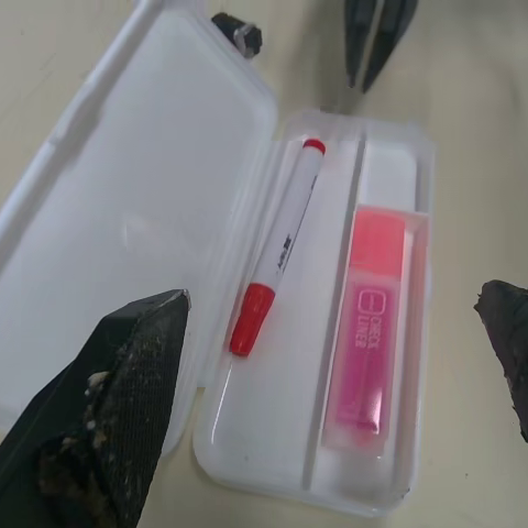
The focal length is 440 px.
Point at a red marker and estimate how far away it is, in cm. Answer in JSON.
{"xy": [272, 264], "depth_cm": 21.4}
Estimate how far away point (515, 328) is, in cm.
8.7
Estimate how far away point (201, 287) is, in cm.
19.8
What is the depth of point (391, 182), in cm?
24.4
